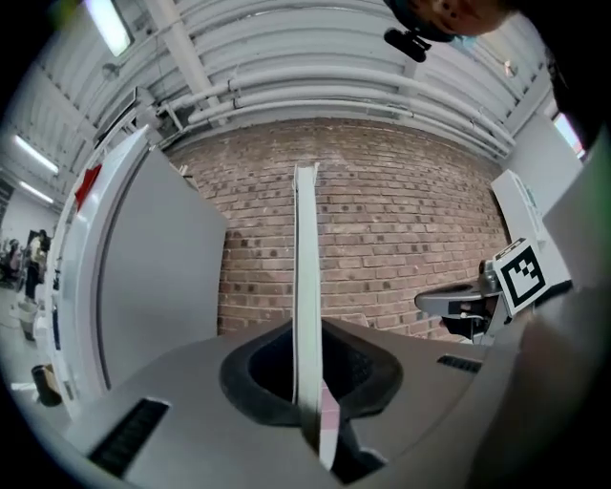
Of the two, the surface at column 364, row 116 and the surface at column 435, row 277, the farther is the surface at column 364, row 116.
The camera sees the surface at column 275, row 199 at a depth of 0.78 m.
The surface at column 250, row 166 and the surface at column 435, row 277 are 1.32 m apart.
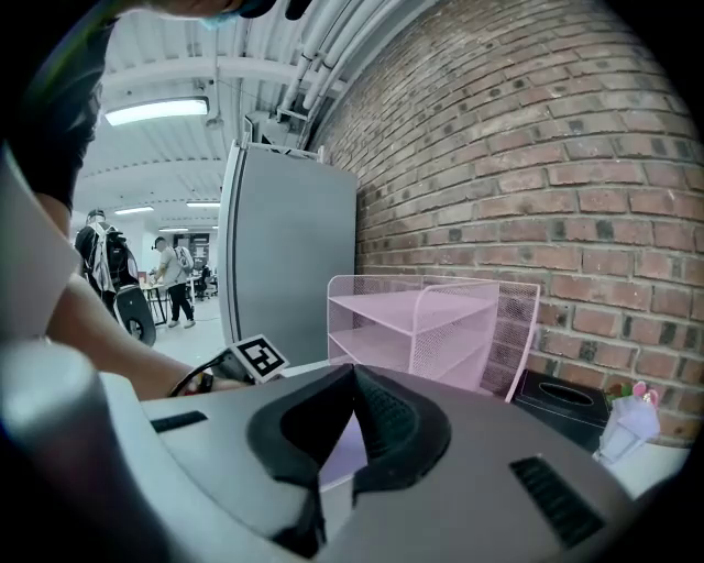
Of the two, the surface at column 463, row 360 and the grey refrigerator at column 281, row 264, the farther is the grey refrigerator at column 281, row 264.
The camera sees the organizer at column 418, row 324 at a depth of 0.15 m.
The organizer at column 418, row 324 and the grey refrigerator at column 281, row 264 are 0.55 m apart.
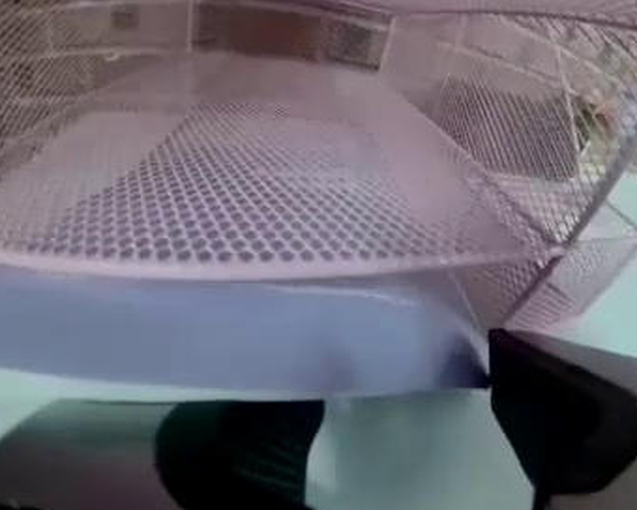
The camera sees the surface at column 330, row 29 at a depth of 0.26 m.
The surface at column 195, row 49 and the surface at column 624, row 195 are 0.72 m apart.
